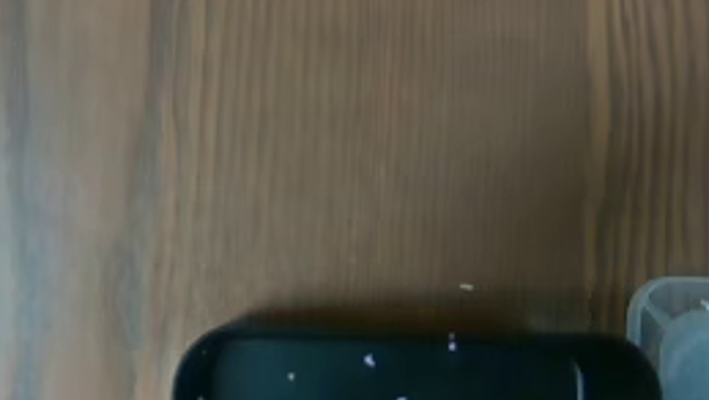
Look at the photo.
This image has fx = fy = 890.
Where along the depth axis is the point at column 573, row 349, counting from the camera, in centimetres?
Maybe 40.2 centimetres.
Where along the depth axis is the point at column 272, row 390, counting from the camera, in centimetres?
Maybe 36.6 centimetres.
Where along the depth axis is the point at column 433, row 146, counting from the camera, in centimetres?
Maybe 39.4 centimetres.
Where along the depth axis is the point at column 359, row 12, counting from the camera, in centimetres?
Maybe 38.6 centimetres.
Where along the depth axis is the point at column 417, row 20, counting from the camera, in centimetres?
Maybe 39.4 centimetres.
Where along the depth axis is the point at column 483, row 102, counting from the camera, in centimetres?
Maybe 40.1 centimetres.
